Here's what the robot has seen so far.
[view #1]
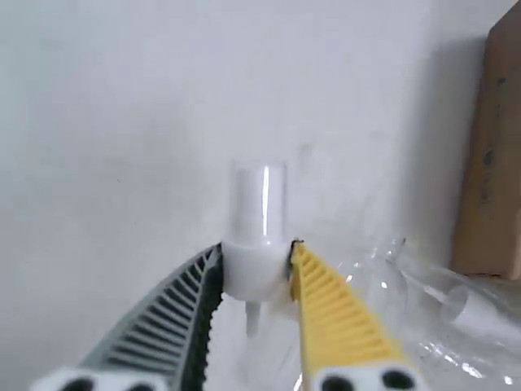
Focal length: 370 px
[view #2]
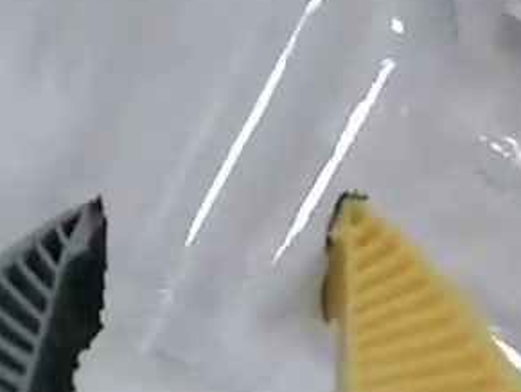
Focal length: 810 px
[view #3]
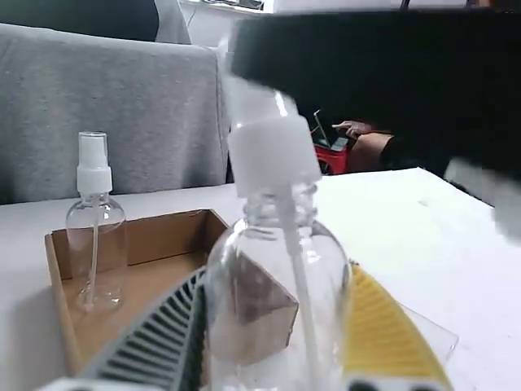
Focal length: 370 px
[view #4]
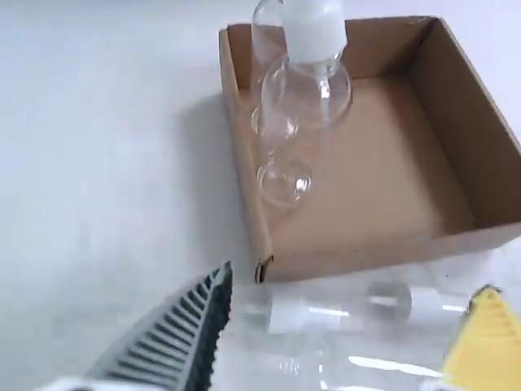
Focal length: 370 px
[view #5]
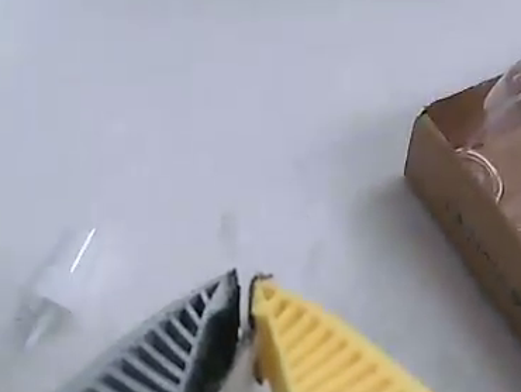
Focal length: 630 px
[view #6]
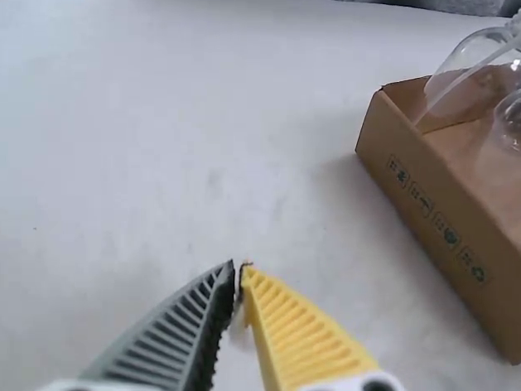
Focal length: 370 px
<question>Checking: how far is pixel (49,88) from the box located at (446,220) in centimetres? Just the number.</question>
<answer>28.4</answer>
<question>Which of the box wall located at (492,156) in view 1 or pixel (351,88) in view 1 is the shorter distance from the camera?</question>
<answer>box wall located at (492,156) in view 1</answer>
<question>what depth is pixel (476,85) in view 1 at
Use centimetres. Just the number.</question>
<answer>22.7</answer>
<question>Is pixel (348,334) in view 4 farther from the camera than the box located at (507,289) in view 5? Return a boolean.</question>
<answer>False</answer>
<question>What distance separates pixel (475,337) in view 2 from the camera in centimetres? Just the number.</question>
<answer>10.3</answer>
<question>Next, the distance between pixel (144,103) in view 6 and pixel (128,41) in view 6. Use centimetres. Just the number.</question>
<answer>8.3</answer>
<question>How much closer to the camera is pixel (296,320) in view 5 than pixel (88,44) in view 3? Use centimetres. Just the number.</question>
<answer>26.9</answer>
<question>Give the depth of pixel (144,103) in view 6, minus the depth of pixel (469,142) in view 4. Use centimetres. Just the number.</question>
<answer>4.2</answer>
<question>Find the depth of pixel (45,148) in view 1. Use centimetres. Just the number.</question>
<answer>21.6</answer>
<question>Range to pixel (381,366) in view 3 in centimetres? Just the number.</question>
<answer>8.1</answer>
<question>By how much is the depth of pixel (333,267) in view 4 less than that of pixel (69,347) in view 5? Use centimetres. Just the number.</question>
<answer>10.0</answer>
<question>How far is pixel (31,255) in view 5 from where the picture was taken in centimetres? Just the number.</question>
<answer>31.7</answer>
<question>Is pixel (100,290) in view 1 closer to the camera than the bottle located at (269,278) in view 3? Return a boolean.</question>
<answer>False</answer>
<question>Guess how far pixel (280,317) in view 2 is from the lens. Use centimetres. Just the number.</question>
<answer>20.4</answer>
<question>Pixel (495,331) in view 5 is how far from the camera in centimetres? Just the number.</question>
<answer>28.4</answer>
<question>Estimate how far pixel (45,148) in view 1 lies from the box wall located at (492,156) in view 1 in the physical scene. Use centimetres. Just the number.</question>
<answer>24.8</answer>
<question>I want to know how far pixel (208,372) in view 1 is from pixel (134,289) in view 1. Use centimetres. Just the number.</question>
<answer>6.0</answer>
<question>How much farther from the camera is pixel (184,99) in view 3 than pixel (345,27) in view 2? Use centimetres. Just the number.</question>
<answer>26.8</answer>
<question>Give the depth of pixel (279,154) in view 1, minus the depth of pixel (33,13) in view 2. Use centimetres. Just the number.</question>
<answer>4.4</answer>
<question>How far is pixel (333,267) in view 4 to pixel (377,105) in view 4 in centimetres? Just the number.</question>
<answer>13.2</answer>
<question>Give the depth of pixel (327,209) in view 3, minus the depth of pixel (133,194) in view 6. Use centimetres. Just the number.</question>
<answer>29.2</answer>
